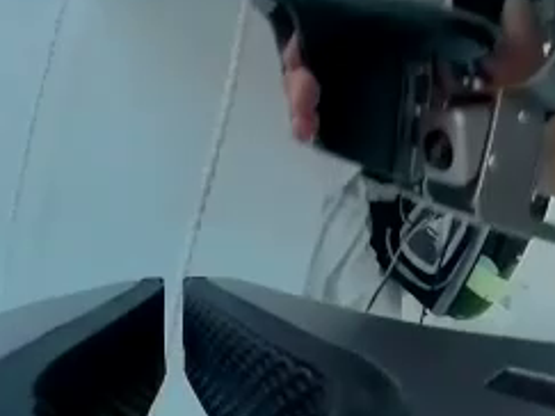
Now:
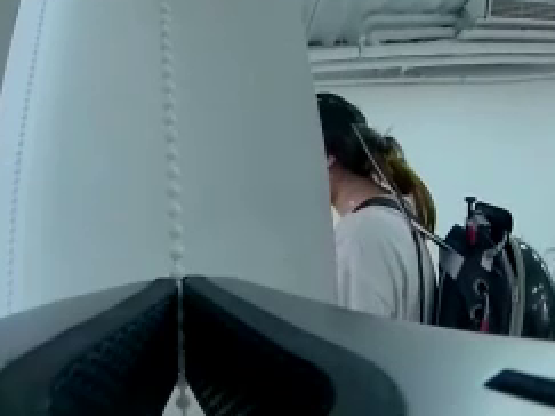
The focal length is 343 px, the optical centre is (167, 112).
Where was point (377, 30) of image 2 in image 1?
out of view
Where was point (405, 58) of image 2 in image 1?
out of view
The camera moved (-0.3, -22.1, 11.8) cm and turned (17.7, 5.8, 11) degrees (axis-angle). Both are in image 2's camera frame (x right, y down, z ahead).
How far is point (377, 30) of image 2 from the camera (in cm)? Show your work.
Same point in image 1: out of view, so can't triangulate
Depth by eye ≈ 222.8 cm
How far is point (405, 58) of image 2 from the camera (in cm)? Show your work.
Same point in image 1: out of view, so can't triangulate
Depth by eye ≈ 215.3 cm
